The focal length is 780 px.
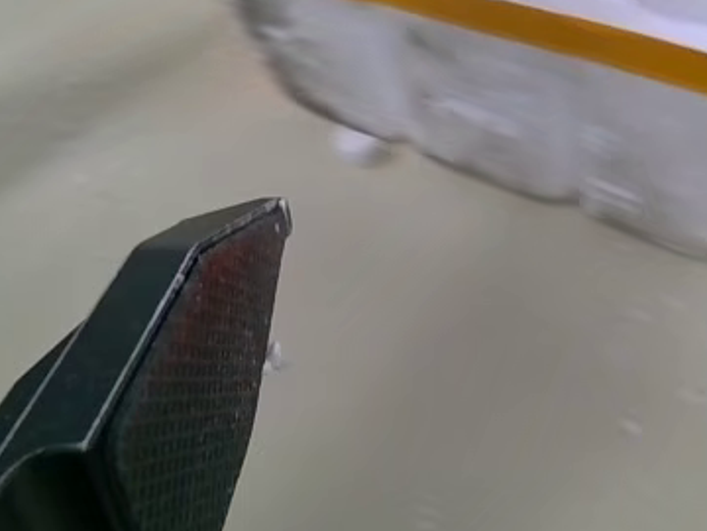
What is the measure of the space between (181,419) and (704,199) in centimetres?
20.5

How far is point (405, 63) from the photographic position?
0.272 meters

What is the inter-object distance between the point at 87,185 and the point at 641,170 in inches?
10.07

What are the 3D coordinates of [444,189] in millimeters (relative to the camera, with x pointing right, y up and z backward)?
(39, 32, -321)

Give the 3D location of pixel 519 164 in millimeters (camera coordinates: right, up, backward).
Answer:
(61, 37, -276)

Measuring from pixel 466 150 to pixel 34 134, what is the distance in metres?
0.237

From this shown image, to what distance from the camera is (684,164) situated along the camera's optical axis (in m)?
0.223

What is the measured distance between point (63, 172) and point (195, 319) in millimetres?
336

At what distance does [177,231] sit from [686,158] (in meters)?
0.180

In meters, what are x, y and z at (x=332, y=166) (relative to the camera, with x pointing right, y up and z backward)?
(-0.009, 0.045, -0.348)

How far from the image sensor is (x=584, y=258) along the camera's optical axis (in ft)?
0.946

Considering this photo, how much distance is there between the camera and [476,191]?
31.7 centimetres

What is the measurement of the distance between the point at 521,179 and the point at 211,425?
22.3 cm

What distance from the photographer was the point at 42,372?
0.224ft

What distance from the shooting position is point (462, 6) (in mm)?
230

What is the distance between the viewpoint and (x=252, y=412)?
9.1 centimetres

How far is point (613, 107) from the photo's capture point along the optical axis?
223mm

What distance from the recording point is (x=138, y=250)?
0.271 ft
